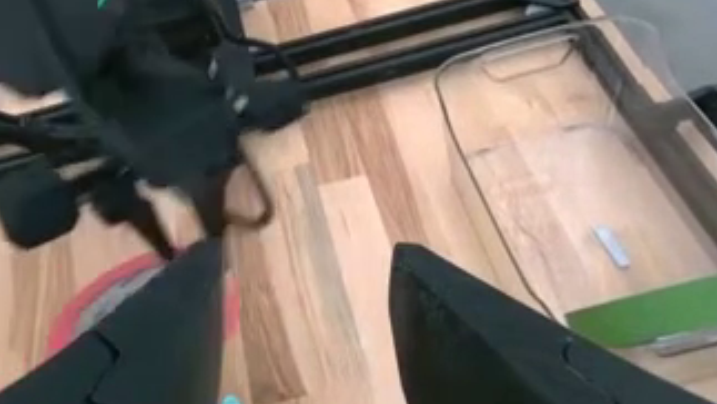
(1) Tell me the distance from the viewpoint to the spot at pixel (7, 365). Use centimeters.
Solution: 56.2
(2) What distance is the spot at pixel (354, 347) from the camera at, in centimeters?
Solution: 55.0
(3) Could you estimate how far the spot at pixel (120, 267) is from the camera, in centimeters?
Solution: 60.8
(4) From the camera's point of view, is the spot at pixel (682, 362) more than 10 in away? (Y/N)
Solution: Y
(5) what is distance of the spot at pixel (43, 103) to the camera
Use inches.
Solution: 29.1
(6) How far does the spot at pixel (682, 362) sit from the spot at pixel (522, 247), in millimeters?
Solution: 128
